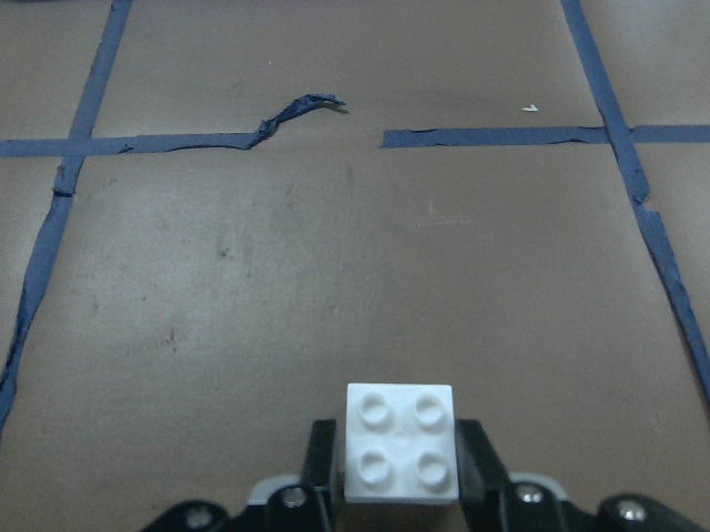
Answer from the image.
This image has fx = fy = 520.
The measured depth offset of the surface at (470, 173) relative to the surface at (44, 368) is 0.039m.
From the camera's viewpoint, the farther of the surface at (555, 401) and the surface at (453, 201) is the surface at (453, 201).
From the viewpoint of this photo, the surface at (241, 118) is 0.237m away.
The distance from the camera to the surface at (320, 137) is 0.232m.
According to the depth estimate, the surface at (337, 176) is 0.221m from the camera.
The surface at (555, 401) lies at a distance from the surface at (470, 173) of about 0.099m.
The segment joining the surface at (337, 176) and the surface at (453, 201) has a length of 0.050m.
